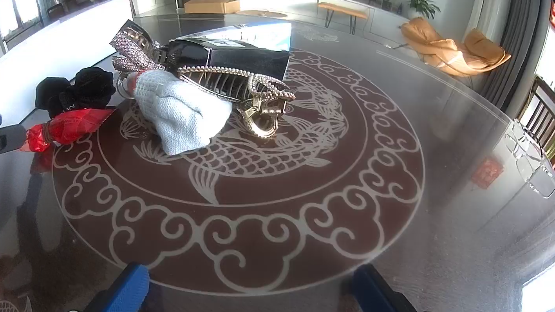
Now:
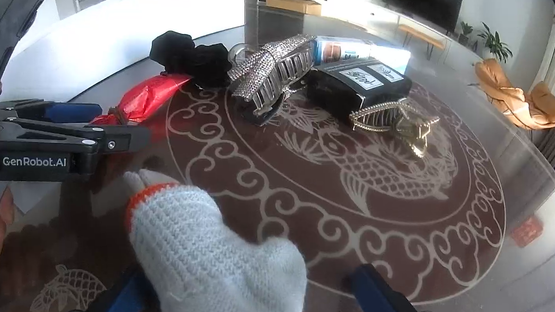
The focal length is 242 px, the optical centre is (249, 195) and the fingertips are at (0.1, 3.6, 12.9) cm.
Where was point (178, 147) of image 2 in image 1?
[58, 181]
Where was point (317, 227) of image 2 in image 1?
[160, 228]
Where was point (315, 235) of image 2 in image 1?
[158, 236]
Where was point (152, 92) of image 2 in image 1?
[37, 137]
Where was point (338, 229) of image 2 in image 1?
[181, 225]
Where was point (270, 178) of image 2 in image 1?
[123, 190]
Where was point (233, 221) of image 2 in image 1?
[90, 238]
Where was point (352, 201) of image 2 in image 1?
[199, 194]
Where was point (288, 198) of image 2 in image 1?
[135, 205]
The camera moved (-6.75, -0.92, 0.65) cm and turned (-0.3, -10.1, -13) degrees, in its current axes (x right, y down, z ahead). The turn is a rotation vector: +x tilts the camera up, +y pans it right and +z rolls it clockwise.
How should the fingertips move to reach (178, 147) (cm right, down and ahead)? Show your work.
In image 1: (58, 181)
Lens distortion: too large to triangulate
Depth by eye: about 16.8 cm
Right of the camera: about -5.2 cm
Down from the camera: about -3.5 cm
From the fingertips = (right, down, depth) - fingertips = (-5.2, -3.5, 16.8) - (0.1, 3.6, 12.9) = (-5.3, -7.1, 3.9) cm
Is that point where the fingertips would close? no
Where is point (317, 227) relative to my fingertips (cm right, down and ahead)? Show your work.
In image 1: (160, 228)
Lens distortion: small
Without the rotation = (160, 228) rotated by (0.3, 10.1, 13) degrees = (201, 210)
Disparity in x = 201 - 317 = -116 px
Pixels from centre = 201 - 249 = -48 px
Depth = (focal length * move right - pixels from centre * move ahead) / disparity = (242 * (-6.75) - (-48) * 0.65) / (-116) = (-1633.5 - (-31.2)) / (-116) = -1602.3 / (-116) = 13.8 cm
Right of the camera = (x - centre x) * depth / focal length = (317 - 249) * 13.8 / 242 = 3.9 cm
Down from the camera = (y - centre y) * depth / focal length = (227 - 195) * 13.8 / 242 = 1.8 cm
From the fingertips = (right, down, depth) - fingertips = (3.9, 1.8, 13.8) - (0.1, 3.6, 12.9) = (3.8, -1.8, 0.9) cm
Is that point where the fingertips would close? maybe
